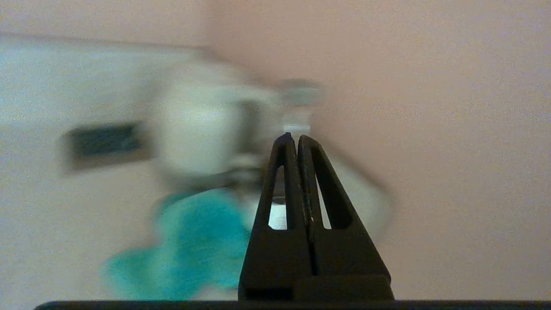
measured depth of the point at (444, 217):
26.1 centimetres
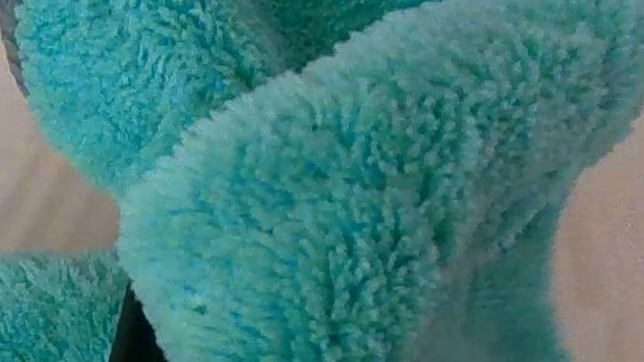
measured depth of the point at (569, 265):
20.3 centimetres
